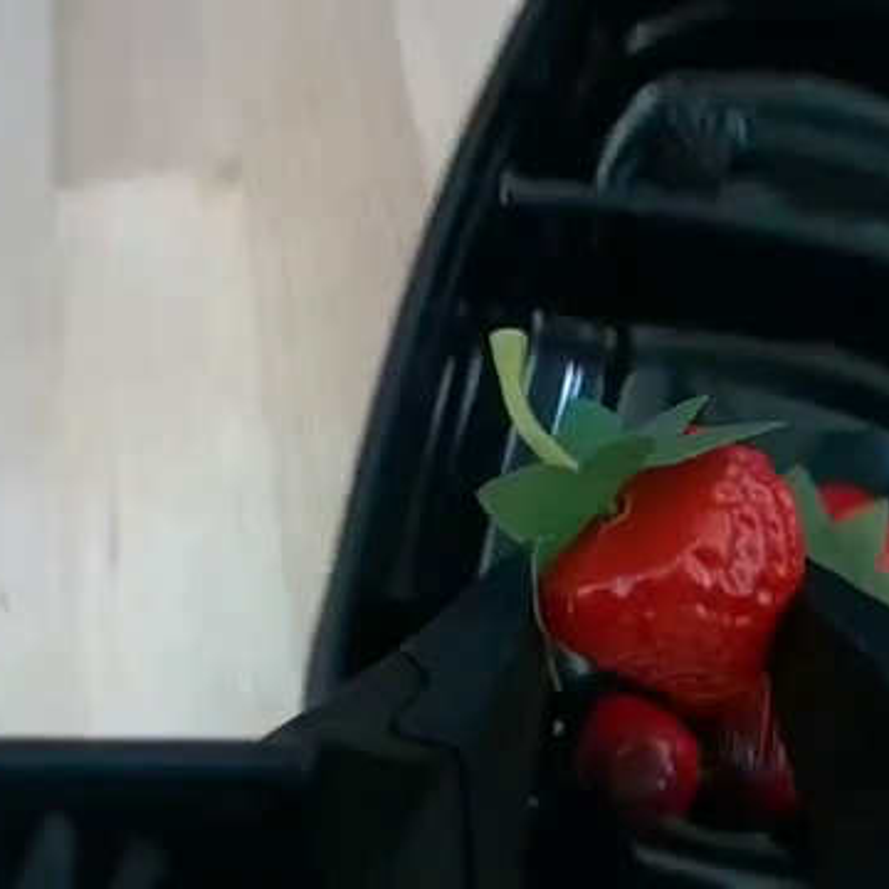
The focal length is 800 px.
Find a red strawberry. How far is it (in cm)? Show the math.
Position in the image: (638, 756)
Endpoints: (584, 733), (695, 789)
Size in the image = sqrt((695 - 584)^2 + (789 - 733)^2) = 124 px
Actual size ≈ 2.1 cm
Depth = focal length * actual size / size in the image = 800 * 2.1 / 124 = 13.5 cm
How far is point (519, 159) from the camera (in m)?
0.16
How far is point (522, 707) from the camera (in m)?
0.09
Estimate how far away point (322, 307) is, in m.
0.20
